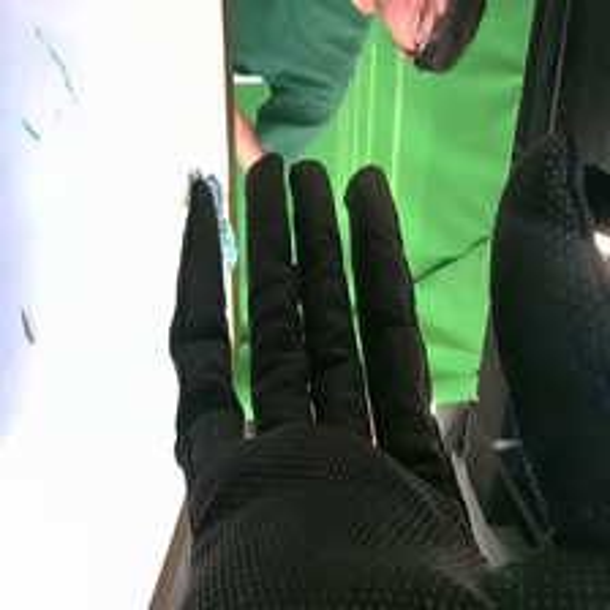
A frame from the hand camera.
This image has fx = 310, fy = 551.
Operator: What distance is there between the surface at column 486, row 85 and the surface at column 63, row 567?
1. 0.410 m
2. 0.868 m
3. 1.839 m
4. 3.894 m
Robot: 3. 1.839 m
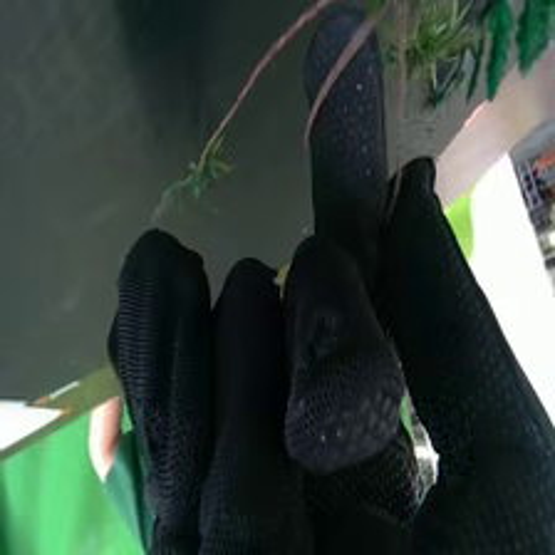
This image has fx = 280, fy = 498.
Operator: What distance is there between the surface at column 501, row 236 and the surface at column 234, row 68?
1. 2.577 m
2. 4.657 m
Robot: 1. 2.577 m
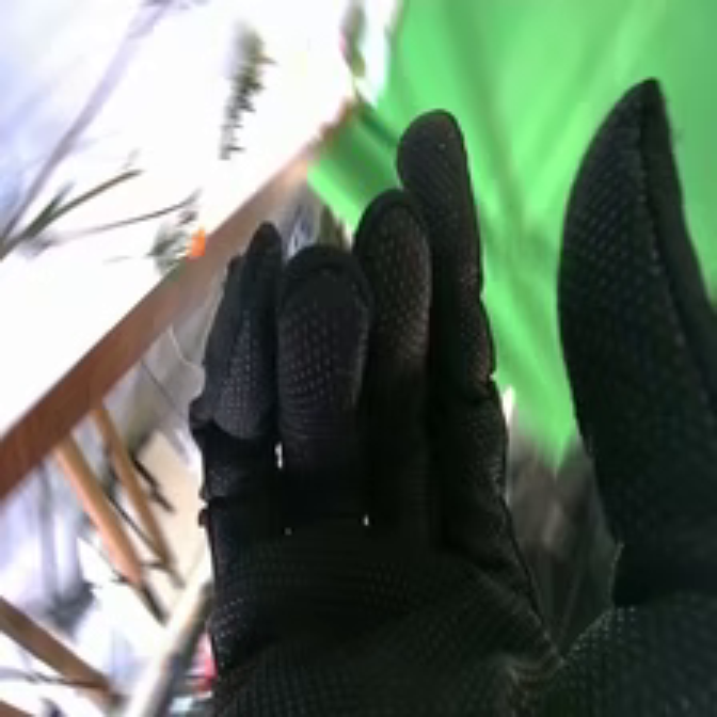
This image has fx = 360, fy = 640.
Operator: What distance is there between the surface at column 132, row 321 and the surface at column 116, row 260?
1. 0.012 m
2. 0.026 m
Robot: 2. 0.026 m
